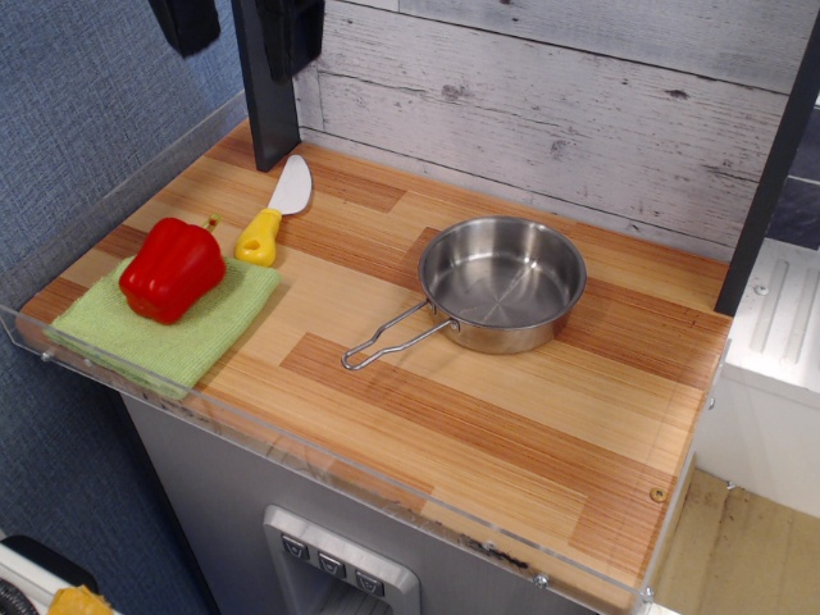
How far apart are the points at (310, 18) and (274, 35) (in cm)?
2.4
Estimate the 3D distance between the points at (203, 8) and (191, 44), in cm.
1.7
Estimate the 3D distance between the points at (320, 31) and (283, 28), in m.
0.027
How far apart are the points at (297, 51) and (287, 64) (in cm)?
1.3
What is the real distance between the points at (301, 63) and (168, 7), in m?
0.062
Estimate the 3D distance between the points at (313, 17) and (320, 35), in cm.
0.8
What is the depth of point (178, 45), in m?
0.349
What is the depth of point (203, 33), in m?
0.358
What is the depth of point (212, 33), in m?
0.363
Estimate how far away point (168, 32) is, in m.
0.346
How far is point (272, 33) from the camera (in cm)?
31.2
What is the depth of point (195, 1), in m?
0.347
